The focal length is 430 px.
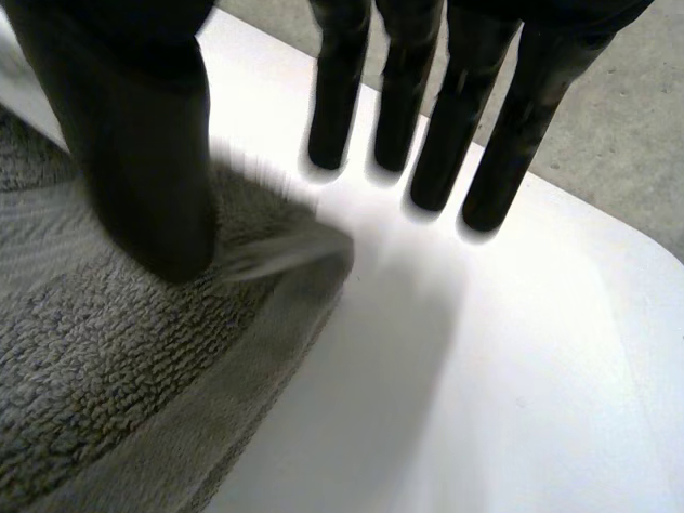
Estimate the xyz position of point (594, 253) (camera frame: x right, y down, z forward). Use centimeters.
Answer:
(22.6, -0.3, 38.0)

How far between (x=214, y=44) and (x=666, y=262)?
1.673 feet

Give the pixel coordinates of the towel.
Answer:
(105, 354)

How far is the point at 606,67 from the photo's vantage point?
1.393 ft

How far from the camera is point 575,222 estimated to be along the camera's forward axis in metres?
0.422

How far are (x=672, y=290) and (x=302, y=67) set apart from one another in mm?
427

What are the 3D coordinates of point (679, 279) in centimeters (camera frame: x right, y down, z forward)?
(32.2, 2.2, 40.6)

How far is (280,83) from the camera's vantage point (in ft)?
1.395

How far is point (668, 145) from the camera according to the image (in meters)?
0.437

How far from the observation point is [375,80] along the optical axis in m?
0.502

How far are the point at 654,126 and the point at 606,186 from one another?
73 mm

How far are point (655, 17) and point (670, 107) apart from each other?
3.41 inches

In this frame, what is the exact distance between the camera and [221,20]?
0.497 m

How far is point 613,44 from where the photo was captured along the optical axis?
41.5cm

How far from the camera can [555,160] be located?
0.480m
